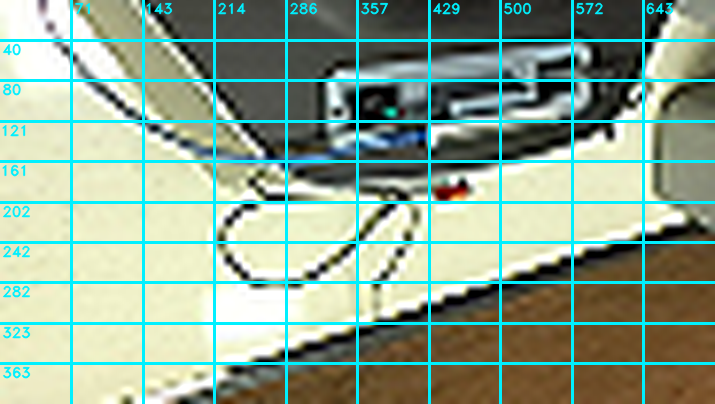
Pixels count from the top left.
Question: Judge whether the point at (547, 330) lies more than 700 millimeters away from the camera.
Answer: Yes

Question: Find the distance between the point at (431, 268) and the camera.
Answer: 1013 millimeters

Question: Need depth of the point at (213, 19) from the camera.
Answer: 402 millimeters

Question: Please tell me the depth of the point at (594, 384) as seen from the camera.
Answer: 1308 millimeters

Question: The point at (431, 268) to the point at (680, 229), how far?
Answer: 550 millimeters

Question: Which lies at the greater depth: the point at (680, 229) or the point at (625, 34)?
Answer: The point at (680, 229)

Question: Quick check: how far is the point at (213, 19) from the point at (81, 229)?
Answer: 449 millimeters

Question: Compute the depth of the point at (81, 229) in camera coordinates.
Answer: 774 millimeters

